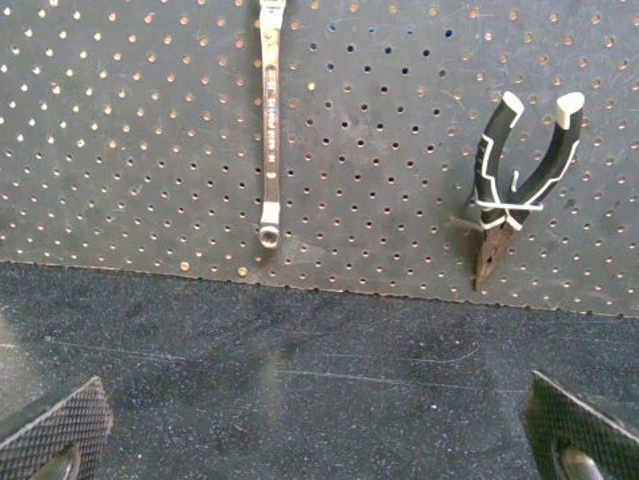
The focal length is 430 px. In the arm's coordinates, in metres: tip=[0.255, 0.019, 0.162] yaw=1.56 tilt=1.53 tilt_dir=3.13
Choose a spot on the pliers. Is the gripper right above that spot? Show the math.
Pliers: at (507, 207)
Where the gripper would land: below the image
Error right in the image ≈ 0.130 m
Error up in the image ≈ 0.214 m
Image right, in the arm's axes = (cos(yaw), sin(yaw)) = (cos(1.56), sin(1.56)) = (0.011, 1.000)
Image up, in the arm's axes = (-sin(yaw), cos(yaw)) = (-1.000, 0.011)
Move = error right × image right + error up × image up = 0.130 × (0.011, 1.000) + 0.214 × (-1.000, 0.011) = (-0.213, 0.132) m
New position = tip + move = (0.255, 0.019) + (-0.213, 0.132) = (0.042, 0.151) m
Distance to move = √((-0.213)² + 0.132²) = 0.251 m
Lined up (within 0.02 m)? 0.251 ≥ 0.02, so no
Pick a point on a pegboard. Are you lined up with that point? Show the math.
Pegboard: at (91, 95)
Where the gripper would land: below the image
Error right in the image ≈ -0.183 m
Error up in the image ≈ 0.264 m
Image right, in the arm's axes = (cos(yaw), sin(yaw)) = (cos(1.56), sin(1.56)) = (0.011, 1.000)
Image up, in the arm's axes = (-sin(yaw), cos(yaw)) = (-1.000, 0.011)
Move = error right × image right + error up × image up = -0.183 × (0.011, 1.000) + 0.264 × (-1.000, 0.011) = (-0.266, -0.180) m
New position = tip + move = (0.255, 0.019) + (-0.266, -0.180) = (-0.011, -0.161) m
Distance to move = √((-0.266)² + (-0.180)²) = 0.321 m
Lined up (within 0.02 m)? 0.321 ≥ 0.02, so no
